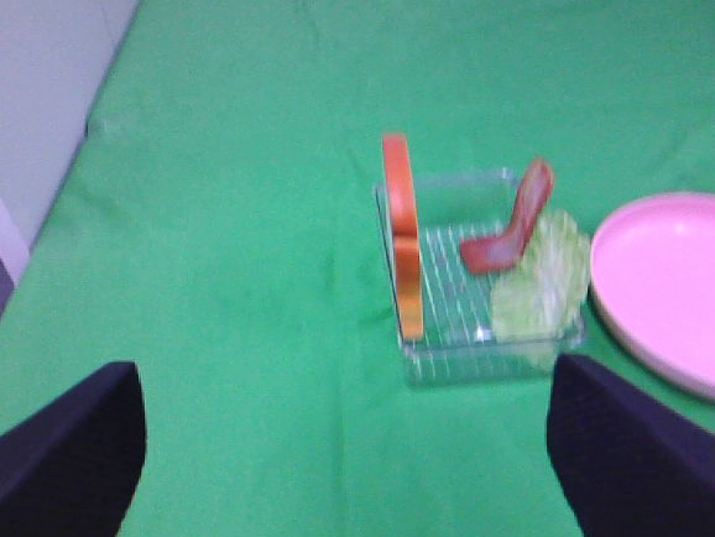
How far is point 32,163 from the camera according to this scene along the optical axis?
23.48 inches

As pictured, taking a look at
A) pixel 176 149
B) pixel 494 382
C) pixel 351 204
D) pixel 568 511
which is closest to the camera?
pixel 568 511

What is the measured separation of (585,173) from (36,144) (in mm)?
565

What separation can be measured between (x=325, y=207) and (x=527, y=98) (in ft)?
1.050

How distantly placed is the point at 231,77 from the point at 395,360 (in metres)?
0.506

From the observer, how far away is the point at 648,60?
82.3 centimetres

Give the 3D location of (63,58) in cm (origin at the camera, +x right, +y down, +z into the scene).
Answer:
(-33.3, -23.8, 68.1)

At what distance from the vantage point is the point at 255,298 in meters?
0.533

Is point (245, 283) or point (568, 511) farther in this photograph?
point (245, 283)

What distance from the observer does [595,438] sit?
10.4 cm

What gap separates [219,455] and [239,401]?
0.044m

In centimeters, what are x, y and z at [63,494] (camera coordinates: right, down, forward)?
(-4.2, 3.2, 8.9)

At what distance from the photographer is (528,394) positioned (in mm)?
464

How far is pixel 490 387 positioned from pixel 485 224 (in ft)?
0.607

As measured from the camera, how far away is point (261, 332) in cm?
50.7

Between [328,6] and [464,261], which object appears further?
[328,6]

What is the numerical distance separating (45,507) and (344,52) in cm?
84.6

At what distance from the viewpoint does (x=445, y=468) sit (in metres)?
0.423

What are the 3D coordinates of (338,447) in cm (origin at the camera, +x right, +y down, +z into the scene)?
(-1.4, 12.5, 43.5)

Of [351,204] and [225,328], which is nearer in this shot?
[225,328]

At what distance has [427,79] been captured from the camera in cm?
79.8

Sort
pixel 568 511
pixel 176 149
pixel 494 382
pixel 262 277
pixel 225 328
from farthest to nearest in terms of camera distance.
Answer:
1. pixel 176 149
2. pixel 262 277
3. pixel 225 328
4. pixel 494 382
5. pixel 568 511

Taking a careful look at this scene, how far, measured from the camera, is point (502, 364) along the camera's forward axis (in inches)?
18.05
